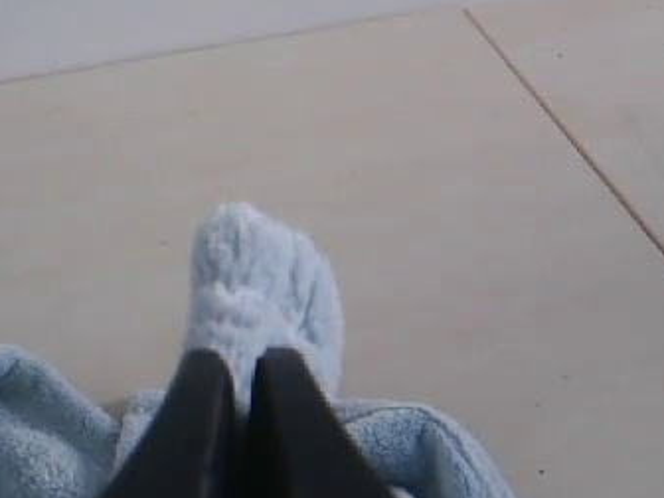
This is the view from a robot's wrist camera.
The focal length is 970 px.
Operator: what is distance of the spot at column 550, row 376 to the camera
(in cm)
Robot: Roughly 46.4 centimetres.
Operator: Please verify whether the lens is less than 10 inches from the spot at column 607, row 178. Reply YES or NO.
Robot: NO.
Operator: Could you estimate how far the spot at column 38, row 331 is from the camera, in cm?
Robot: Roughly 46.2 centimetres.
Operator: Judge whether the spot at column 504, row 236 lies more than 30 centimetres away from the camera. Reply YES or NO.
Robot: YES.
